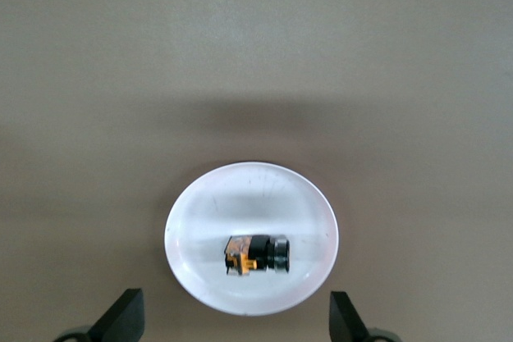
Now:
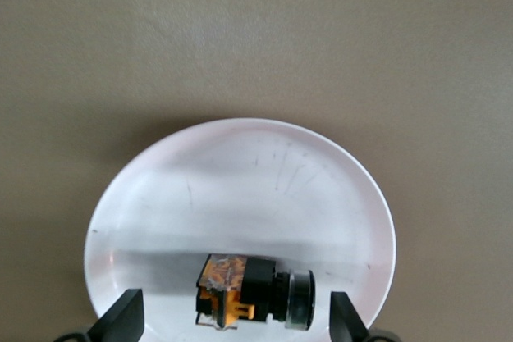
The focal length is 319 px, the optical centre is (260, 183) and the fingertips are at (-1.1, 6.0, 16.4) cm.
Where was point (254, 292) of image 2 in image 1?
[255, 254]
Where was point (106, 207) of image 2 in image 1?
[172, 217]
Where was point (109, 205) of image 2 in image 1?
[173, 215]
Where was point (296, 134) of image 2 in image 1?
[269, 166]
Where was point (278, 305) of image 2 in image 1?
[269, 259]
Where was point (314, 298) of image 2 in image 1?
[289, 253]
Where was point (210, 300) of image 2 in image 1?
[232, 261]
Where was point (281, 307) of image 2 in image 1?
[270, 261]
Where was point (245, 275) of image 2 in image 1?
[250, 246]
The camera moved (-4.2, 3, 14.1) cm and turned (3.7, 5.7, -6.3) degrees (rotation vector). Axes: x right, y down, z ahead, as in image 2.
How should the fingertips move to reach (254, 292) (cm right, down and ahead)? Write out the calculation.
Match in image 1: (255, 254)
Lens distortion: small
With the camera's turn undone = (255, 254) rotated by (-3.7, -5.7, 6.3) degrees = (214, 274)
Disparity in x = 214 - 254 = -40 px
Pixels from centre = 214 - 260 = -46 px
Depth = (focal length · move right - pixels from centre · move ahead) / disparity = (319 · (-4.2) - (-46) · 14.1) / (-40) = (-1339.8 - (-648.6)) / (-40) = -691.2 / (-40) = 17.3 cm
Right of the camera = (x - centre x) · depth / focal length = (254 - 260) · 17.3 / 319 = -0.3 cm
Down from the camera = (y - centre y) · depth / focal length = (292 - 183) · 17.3 / 319 = 5.9 cm
Offset = (right, down, depth) - fingertips = (-0.3, 5.9, 17.3) - (-1.1, 6.0, 16.4) = (0.8, -0.1, 0.9) cm
If I closed now, would that point be between the fingertips? maybe
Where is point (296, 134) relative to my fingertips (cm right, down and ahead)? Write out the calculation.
Match in image 1: (269, 166)
Lens distortion: small
With the camera's turn undone = (269, 166) rotated by (-3.7, -5.7, 6.3) degrees = (238, 186)
Disparity in x = 238 - 296 = -58 px
Pixels from centre = 238 - 260 = -22 px
Depth = (focal length · move right - pixels from centre · move ahead) / disparity = (319 · (-4.2) - (-22) · 14.1) / (-58) = (-1339.8 - (-310.2)) / (-58) = -1029.6 / (-58) = 17.8 cm
Right of the camera = (x - centre x) · depth / focal length = (296 - 260) · 17.8 / 319 = 2.0 cm
Down from the camera = (y - centre y) · depth / focal length = (134 - 183) · 17.8 / 319 = -2.7 cm
Offset = (right, down, depth) - fingertips = (2.0, -2.7, 17.8) - (-1.1, 6.0, 16.4) = (3.1, -8.7, 1.4) cm
If I closed now, would that point be between the fingertips? no
